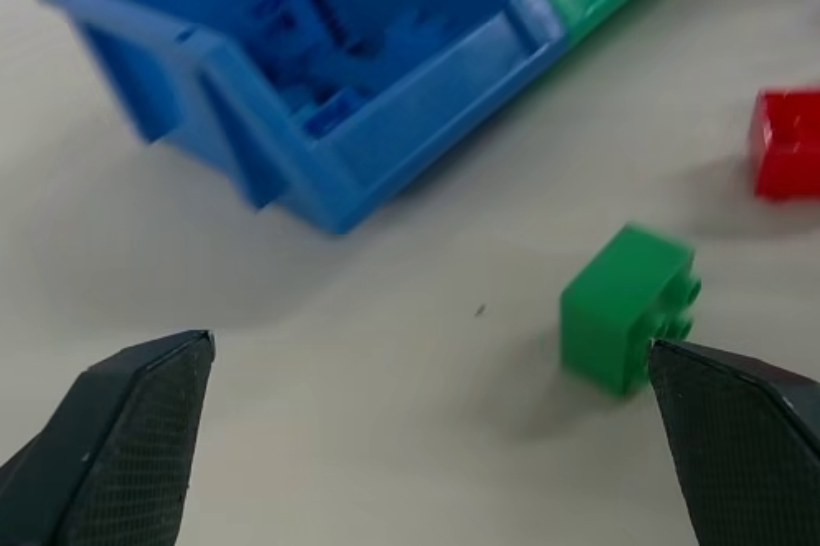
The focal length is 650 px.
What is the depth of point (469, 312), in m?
0.20
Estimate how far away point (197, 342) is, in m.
0.10
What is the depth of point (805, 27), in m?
0.26
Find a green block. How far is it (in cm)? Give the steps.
Pixel: (629, 309)
Edges: (574, 372), (683, 244)
Apparent span = sqrt((683 - 574)^2 + (372 - 244)^2) = 168 px
Real span: about 4.4 cm
Depth = focal length * real span / apparent span = 650 * 4.4 / 168 = 17.0 cm
